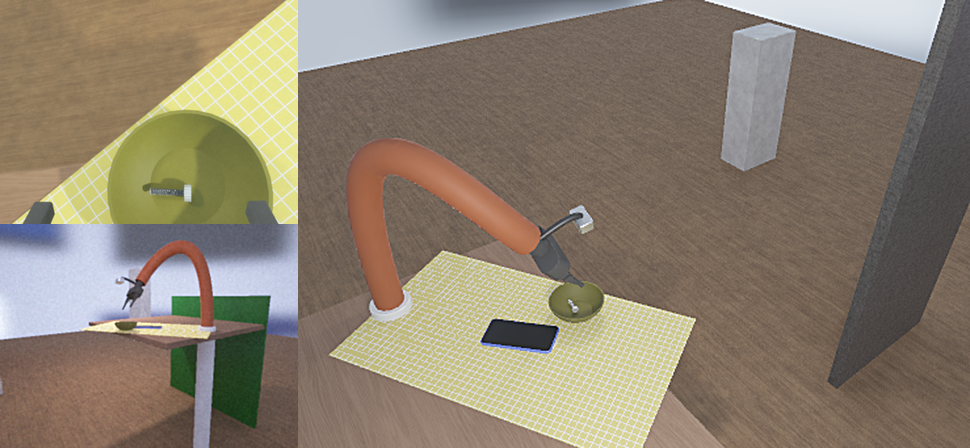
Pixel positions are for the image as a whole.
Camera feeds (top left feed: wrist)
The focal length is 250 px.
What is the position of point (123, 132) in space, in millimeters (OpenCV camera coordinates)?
(-103, 81, 1016)

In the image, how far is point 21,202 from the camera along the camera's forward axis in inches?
10.22

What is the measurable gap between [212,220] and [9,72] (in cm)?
120.9

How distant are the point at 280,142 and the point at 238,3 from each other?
960 mm

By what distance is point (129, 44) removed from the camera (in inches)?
42.46

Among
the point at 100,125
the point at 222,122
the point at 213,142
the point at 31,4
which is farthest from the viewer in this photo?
the point at 31,4

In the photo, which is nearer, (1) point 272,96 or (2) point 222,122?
(2) point 222,122

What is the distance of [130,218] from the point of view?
213 millimetres

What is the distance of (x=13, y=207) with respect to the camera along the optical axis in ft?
0.85

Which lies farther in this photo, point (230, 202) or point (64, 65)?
point (64, 65)

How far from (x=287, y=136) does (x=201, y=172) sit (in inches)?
3.26

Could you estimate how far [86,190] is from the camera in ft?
0.81

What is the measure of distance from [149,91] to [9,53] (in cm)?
70.3

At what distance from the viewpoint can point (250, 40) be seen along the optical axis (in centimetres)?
24.6

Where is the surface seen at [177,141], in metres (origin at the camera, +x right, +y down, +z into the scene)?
(0.026, 0.027, 0.232)

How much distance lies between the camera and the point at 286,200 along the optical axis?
0.22m

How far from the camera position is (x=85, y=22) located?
113.7 centimetres
